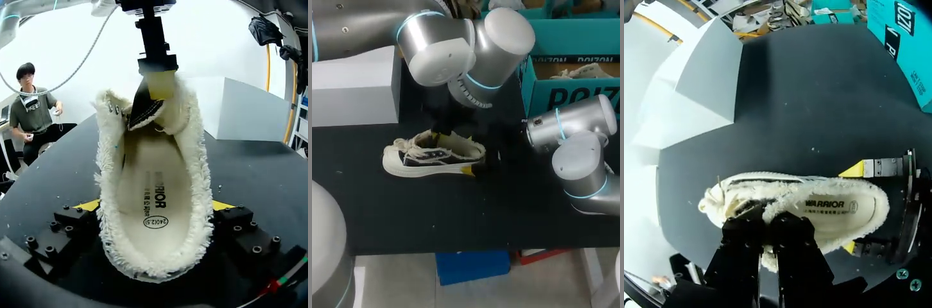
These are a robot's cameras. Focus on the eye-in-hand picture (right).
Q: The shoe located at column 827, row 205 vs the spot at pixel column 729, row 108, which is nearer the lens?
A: That would be the shoe located at column 827, row 205.
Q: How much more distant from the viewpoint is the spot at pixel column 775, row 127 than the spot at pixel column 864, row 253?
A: Around 0.12 m, I think.
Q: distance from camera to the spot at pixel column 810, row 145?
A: Looks like 0.20 m.
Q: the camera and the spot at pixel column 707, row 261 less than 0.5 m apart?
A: Yes
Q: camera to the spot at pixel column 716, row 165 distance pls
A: Roughly 0.26 m from the viewpoint.
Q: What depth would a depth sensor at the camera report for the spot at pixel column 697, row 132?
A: Depth: 0.27 m.
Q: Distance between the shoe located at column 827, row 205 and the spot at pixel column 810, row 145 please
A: It comes to 0.09 m.
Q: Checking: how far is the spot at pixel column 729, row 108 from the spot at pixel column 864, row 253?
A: 0.32 m
